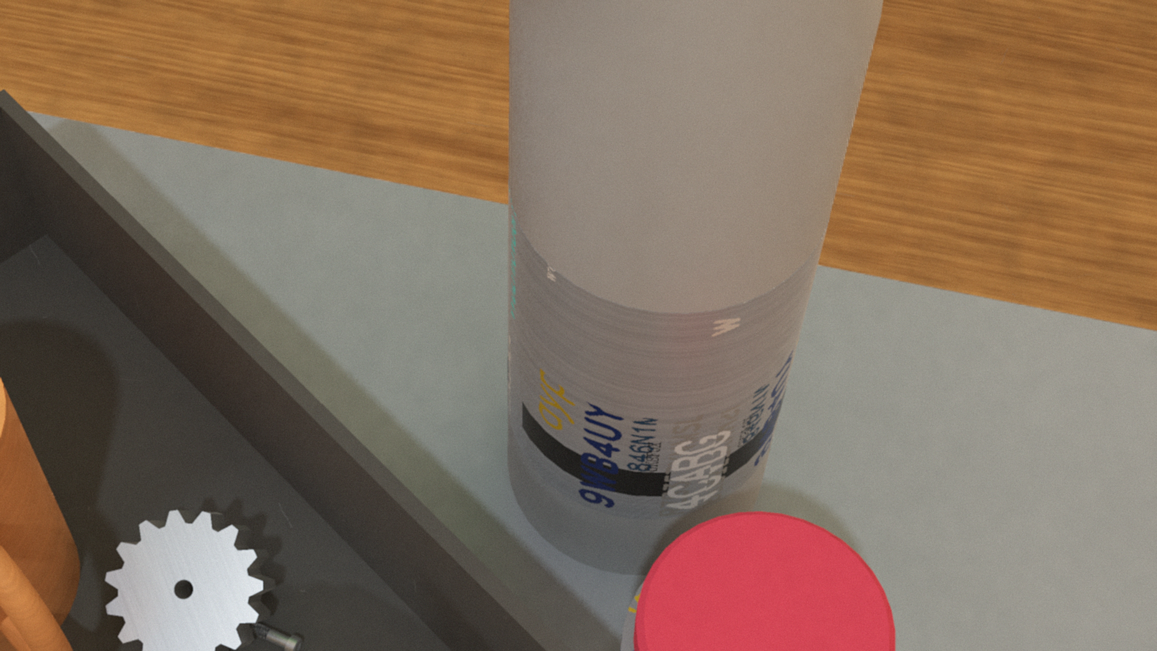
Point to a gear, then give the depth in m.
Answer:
[169, 577], 0.536 m

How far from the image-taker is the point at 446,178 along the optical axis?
1.751 metres

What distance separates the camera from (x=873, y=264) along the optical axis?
5.611 feet

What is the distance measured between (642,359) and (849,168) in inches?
52.82

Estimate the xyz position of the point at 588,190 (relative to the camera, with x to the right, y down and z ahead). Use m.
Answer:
(0.002, -0.032, 0.420)

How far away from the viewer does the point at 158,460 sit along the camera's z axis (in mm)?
594

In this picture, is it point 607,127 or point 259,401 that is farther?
point 259,401

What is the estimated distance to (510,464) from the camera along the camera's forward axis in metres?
0.587

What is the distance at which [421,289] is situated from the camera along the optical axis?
640 mm

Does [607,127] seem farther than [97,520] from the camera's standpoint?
No

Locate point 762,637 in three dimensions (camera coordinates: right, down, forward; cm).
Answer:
(4.9, 8.3, 46.5)

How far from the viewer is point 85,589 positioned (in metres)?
0.566

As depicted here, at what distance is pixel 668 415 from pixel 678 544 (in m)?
0.037

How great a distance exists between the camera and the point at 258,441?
0.588m

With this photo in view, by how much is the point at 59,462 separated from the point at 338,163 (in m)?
1.184

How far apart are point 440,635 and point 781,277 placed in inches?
7.13

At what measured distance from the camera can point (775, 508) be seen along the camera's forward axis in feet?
1.953
